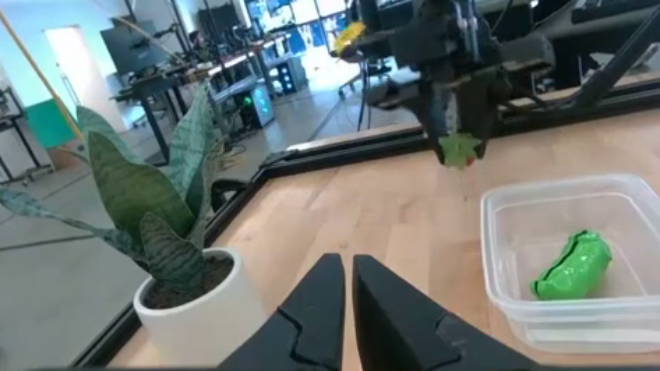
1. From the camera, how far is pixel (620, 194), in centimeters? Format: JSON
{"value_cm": 38.3}
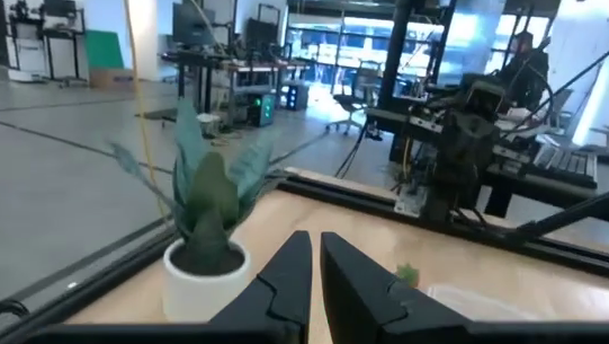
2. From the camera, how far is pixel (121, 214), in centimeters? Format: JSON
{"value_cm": 253.4}
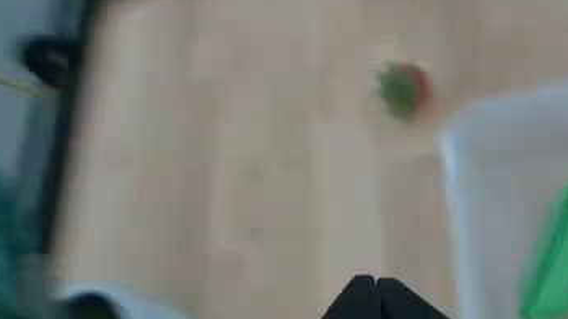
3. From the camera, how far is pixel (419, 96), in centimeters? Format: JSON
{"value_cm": 39.1}
